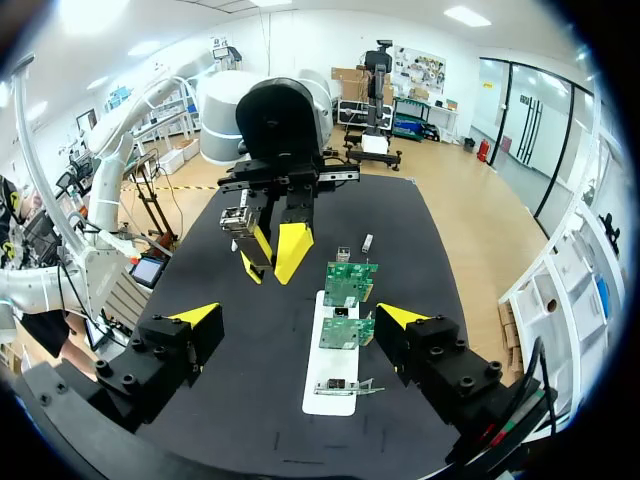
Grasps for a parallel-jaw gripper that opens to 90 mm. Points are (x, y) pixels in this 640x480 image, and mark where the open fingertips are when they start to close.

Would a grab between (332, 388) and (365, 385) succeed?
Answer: No

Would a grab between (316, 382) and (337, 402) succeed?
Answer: Yes

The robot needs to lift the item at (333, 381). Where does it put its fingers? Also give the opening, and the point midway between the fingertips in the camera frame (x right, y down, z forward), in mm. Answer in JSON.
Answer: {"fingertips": [[348, 402], [349, 372]], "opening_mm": 34, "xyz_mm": [44, 157, 170]}

